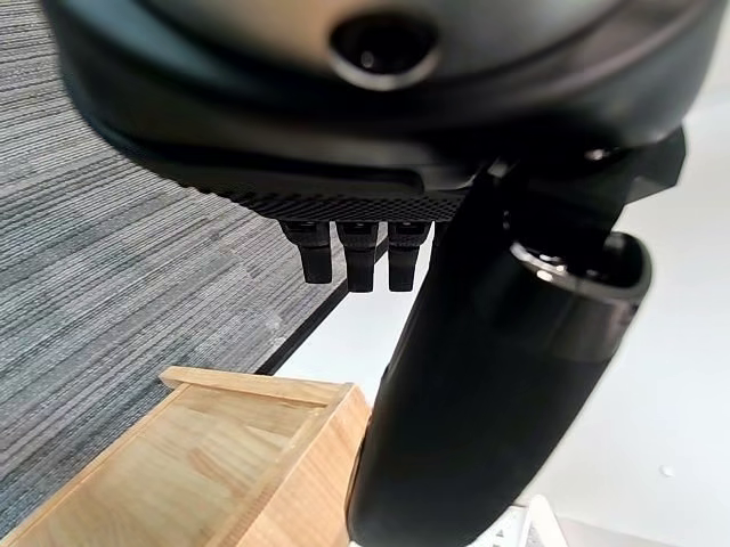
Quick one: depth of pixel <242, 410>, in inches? around 14.3in
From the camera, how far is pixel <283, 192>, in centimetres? around 7.3cm
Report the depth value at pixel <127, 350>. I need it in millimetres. around 546mm
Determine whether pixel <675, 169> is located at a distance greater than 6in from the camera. no
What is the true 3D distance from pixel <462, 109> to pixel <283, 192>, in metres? around 0.041m
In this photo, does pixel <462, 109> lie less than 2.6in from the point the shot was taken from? yes
